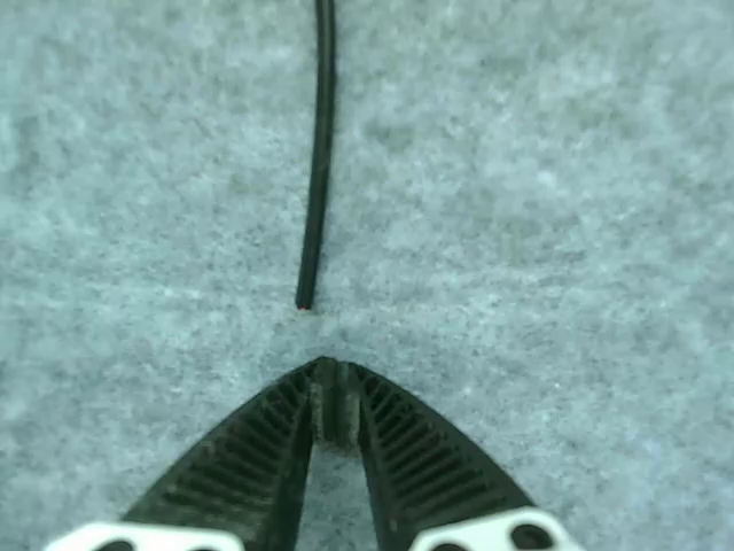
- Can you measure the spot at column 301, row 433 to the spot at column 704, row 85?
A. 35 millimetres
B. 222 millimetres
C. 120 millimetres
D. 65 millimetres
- C.
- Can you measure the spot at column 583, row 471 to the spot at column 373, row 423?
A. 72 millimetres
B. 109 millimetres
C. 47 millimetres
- A.
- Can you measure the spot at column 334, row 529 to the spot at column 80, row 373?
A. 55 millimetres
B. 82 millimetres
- B.
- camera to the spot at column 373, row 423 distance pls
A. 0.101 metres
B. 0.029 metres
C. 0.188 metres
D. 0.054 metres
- A.
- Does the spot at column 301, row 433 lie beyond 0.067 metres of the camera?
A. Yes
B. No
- A.
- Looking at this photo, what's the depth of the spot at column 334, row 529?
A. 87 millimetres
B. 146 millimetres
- B.
